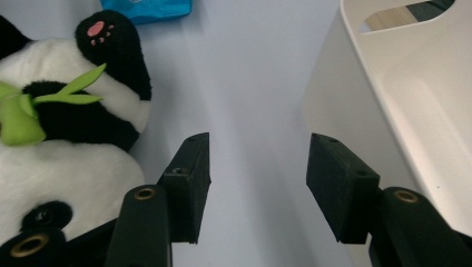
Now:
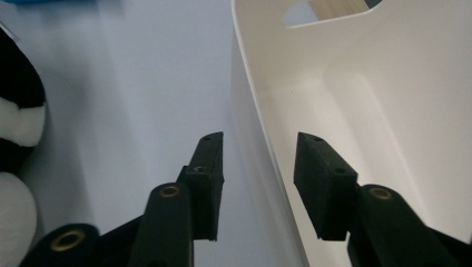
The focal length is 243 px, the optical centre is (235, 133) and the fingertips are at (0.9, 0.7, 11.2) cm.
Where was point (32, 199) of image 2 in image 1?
[142, 172]
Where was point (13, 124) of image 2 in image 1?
[136, 111]
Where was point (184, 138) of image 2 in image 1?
[255, 136]
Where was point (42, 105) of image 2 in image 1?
[150, 100]
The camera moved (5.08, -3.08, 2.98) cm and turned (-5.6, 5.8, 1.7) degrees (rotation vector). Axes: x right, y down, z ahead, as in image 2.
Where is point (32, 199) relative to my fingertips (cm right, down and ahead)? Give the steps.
Same point in image 1: (142, 172)
Lens distortion: small
Corrected for the turn = (142, 172) rotated by (5.6, -5.8, -1.7) degrees = (115, 152)
Parallax in x = 115 - 32 = 83 px
Pixels from centre = 115 - 235 = -120 px
Depth = (focal length · move right - pixels from centre · move ahead) / parallax = (243 · 5.08 - (-120) · 2.98) / 83 = (1234.44 - (-357.6)) / 83 = 1592.04 / 83 = 19.2 cm
Right of the camera ≈ -16.2 cm
Down from the camera ≈ 5.3 cm
Offset = (right, down, depth) - fingertips = (-16.2, 5.3, 19.2) - (0.9, 0.7, 11.2) = (-17.1, 4.6, 8.0) cm
Between the fingers? no
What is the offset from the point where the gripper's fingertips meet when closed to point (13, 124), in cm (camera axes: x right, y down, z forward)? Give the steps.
Same point in image 1: (136, 111)
Lens distortion: small
Corrected for the turn = (136, 111) rotated by (5.6, -5.8, -1.7) degrees = (103, 89)
Parallax in x = 103 - 13 = 90 px
Pixels from centre = 103 - 235 = -132 px
Depth = (focal length · move right - pixels from centre · move ahead) / parallax = (243 · 5.08 - (-132) · 2.98) / 90 = (1234.44 - (-393.36)) / 90 = 1627.8 / 90 = 18.1 cm
Right of the camera ≈ -16.7 cm
Down from the camera ≈ -0.7 cm
Offset = (right, down, depth) - fingertips = (-16.7, -0.7, 18.1) - (0.9, 0.7, 11.2) = (-17.6, -1.4, 6.9) cm
Between the fingers? no
